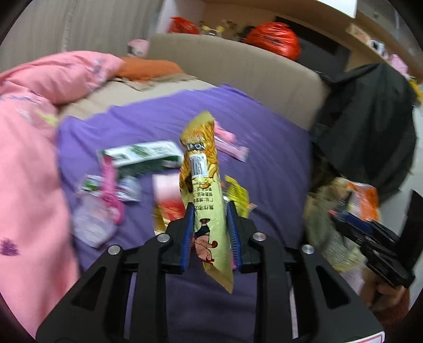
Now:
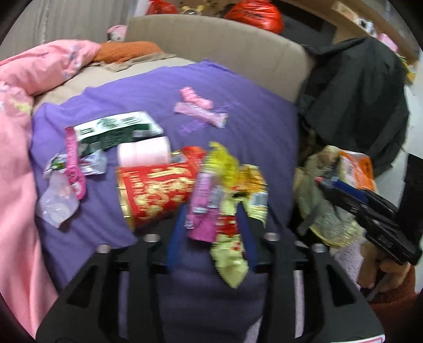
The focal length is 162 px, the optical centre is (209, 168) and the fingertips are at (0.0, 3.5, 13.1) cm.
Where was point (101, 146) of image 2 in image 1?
[133, 173]
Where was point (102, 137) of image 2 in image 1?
[135, 164]
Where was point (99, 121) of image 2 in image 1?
[131, 149]
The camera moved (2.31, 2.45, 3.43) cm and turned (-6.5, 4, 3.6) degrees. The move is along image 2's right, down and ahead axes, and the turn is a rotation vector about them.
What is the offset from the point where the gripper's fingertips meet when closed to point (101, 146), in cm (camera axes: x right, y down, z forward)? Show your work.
Match in image 1: (133, 173)
Lens distortion: too large to triangulate
Depth by eye: about 21.8 cm
Right of the camera: about -17.5 cm
Down from the camera: about -3.5 cm
From the fingertips = (right, down, depth) - fingertips = (-17.5, -3.5, 21.8) - (0.0, 3.5, 13.1) = (-17.5, -7.0, 8.7) cm
If I closed now, would that point be between the fingertips? no
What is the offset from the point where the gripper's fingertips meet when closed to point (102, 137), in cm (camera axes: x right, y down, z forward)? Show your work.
Match in image 1: (135, 164)
Lens distortion: too large to triangulate
Depth by eye: about 21.3 cm
Right of the camera: about -17.1 cm
Down from the camera: about -5.0 cm
From the fingertips = (right, down, depth) - fingertips = (-17.1, -5.0, 21.3) - (0.0, 3.5, 13.1) = (-17.1, -8.5, 8.2) cm
If I closed now, would that point be between the fingertips? no
